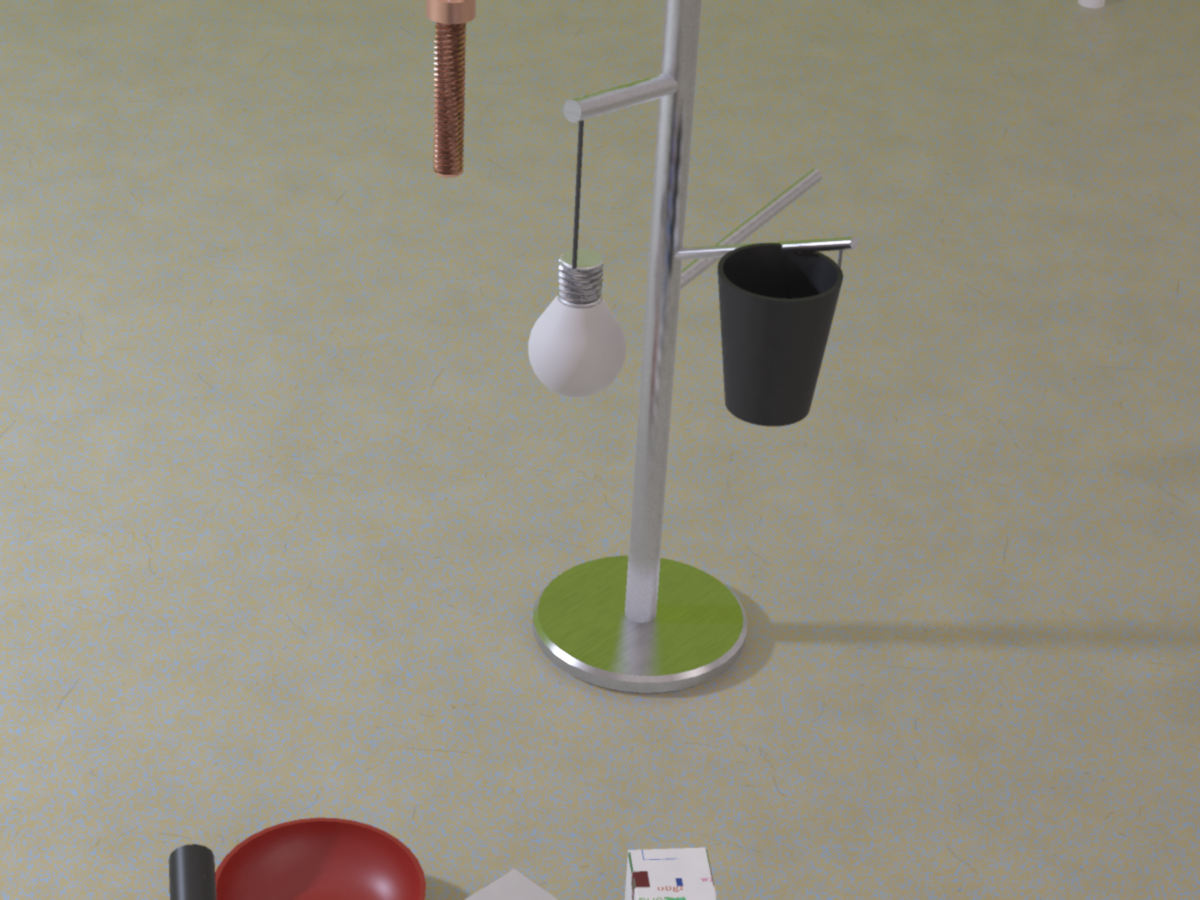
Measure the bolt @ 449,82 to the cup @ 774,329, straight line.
About 0.31 meters, straight-line.
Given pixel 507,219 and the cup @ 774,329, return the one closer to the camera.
That would be the cup @ 774,329.
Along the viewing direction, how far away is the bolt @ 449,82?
The bolt @ 449,82 sits about 1.50 meters away.
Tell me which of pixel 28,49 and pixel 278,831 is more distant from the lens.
The more distant is pixel 28,49.
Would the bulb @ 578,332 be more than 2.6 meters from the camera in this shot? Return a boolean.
false
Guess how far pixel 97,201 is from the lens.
About 2.07 meters from the camera.
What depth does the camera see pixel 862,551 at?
The camera is 1.67 meters from pixel 862,551.
